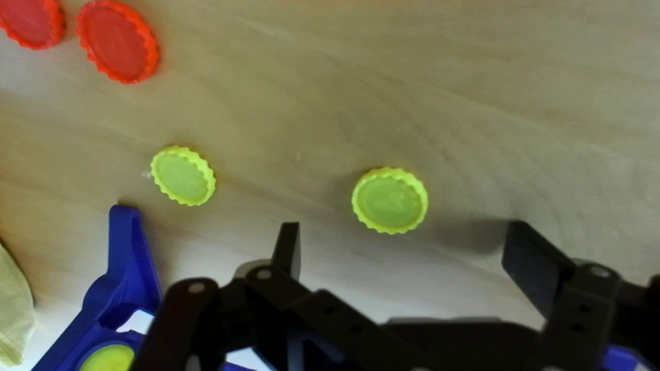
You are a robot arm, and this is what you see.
Q: To drag the yellow token @ (x=390, y=196) away from the yellow disc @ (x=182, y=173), should I pull it rightward in the picture?
A: yes
Q: If the yellow pouch is dragged toward the yellow disc, which side of the yellow pouch trails, left or right?
A: left
Q: Suppose a laser rangefinder on the camera measures both. Which reflection returns later, the yellow pouch or the yellow token @ (x=390, y=196)?
A: the yellow pouch
Q: Does the yellow pouch fall short of being as close to the camera as the yellow disc?
A: yes
Q: To carry the yellow token @ (x=390, y=196) over to the yellow pouch, should the arm head toward the left side of the frame?
A: yes
